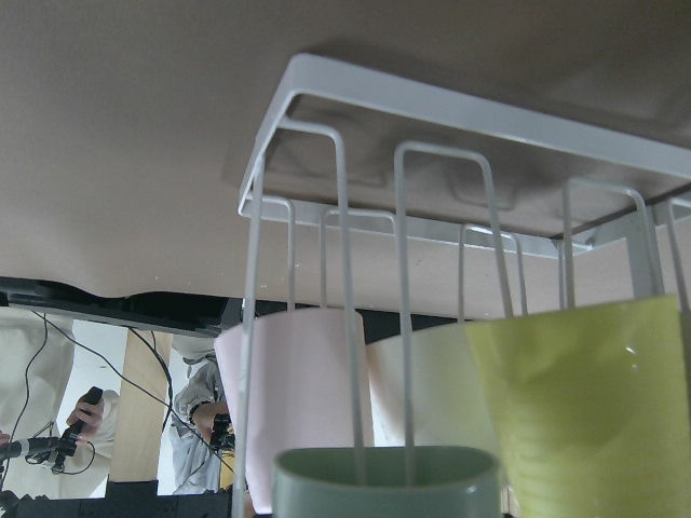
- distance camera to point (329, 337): 0.227 m
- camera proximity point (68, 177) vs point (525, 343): point (525, 343)
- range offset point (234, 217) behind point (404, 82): 0.145 m
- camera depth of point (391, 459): 0.188 m
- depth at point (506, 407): 0.181 m
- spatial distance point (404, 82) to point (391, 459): 0.137 m
